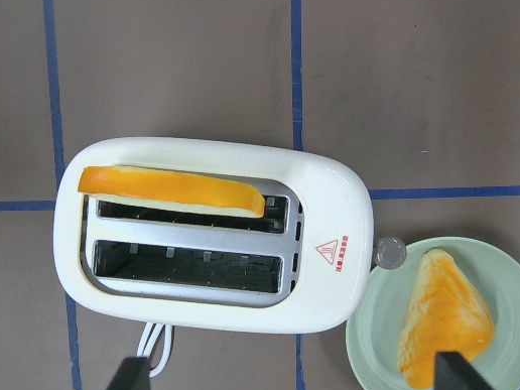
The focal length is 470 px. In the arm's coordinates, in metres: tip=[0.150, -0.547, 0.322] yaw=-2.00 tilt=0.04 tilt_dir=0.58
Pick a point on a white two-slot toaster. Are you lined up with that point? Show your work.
White two-slot toaster: pixel (286, 272)
Going straight down, the gripper lands at: (279, 263)
Offset right in the image ≈ 0.004 m
Offset up in the image ≈ -0.007 m
Image right, in the arm's axes = (cos(yaw), sin(yaw)) = (cos(-2.00), sin(-2.00)) = (-0.416, -0.909)
Image up, in the arm's axes = (-sin(yaw), cos(yaw)) = (0.909, -0.416)
Move = offset right × image right + offset up × image up = 0.004 × (-0.416, -0.909) + (-0.007) × (0.909, -0.416) = (-0.008, -0.001) m
New position = tip + move = (0.150, -0.547) + (-0.008, -0.001) = (0.142, -0.548) m
Length of the move = √((-0.008)² + (-0.001)²) = 0.008 m
Lined up (within 0.02 m)? 0.008 < 0.02, so yes
